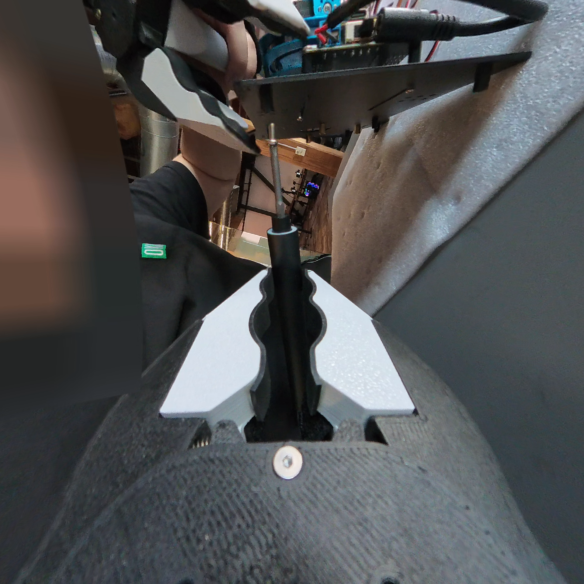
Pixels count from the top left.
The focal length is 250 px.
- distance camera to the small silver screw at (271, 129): 4.6 inches
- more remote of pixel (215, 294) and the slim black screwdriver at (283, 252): pixel (215, 294)
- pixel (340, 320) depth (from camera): 3.7 inches
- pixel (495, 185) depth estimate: 4.2 inches
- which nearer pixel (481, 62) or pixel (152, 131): pixel (481, 62)
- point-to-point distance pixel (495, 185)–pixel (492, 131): 1.2 inches
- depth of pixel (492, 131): 4.5 inches
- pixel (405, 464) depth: 2.0 inches
